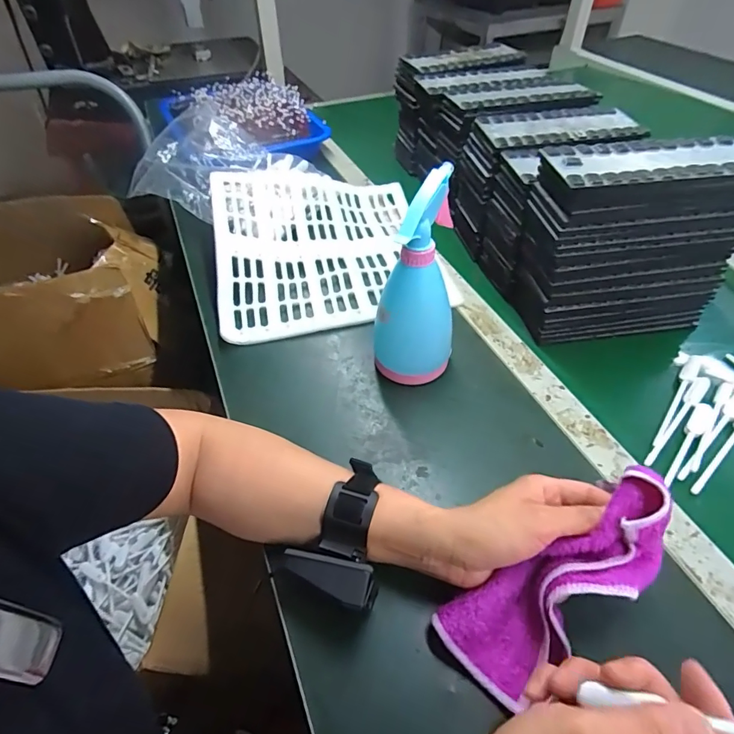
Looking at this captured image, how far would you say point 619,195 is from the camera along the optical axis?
0.414 metres

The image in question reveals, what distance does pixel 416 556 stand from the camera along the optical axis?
1.079 feet

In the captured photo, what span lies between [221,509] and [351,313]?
28.5 cm

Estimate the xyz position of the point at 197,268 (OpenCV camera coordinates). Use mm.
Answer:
(-255, -147, 679)

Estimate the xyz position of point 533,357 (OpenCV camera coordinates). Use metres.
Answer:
(0.188, -0.011, 0.511)

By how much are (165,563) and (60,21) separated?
1275mm

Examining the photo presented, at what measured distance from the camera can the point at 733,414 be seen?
448 millimetres

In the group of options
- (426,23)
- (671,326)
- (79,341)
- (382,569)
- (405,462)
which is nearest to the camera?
(382,569)

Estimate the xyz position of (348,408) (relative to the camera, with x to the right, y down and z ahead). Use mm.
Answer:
(-19, 43, 472)

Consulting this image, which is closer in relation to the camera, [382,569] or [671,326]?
[382,569]

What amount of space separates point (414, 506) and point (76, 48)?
1.419m

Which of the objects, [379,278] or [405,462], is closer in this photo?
[405,462]

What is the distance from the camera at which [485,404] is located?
471mm

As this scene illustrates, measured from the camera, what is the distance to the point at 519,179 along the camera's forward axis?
1.619 feet

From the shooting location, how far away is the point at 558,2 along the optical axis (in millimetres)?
1800

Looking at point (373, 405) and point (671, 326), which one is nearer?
point (373, 405)

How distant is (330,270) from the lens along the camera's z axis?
618mm

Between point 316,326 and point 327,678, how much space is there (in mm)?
354

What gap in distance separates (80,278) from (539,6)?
6.586ft

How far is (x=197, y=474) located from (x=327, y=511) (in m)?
0.109

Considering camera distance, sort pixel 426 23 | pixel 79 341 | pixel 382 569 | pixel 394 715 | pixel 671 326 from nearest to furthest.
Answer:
pixel 394 715 < pixel 382 569 < pixel 671 326 < pixel 79 341 < pixel 426 23

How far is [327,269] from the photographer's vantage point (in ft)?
2.010

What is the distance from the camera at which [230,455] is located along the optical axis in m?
0.363
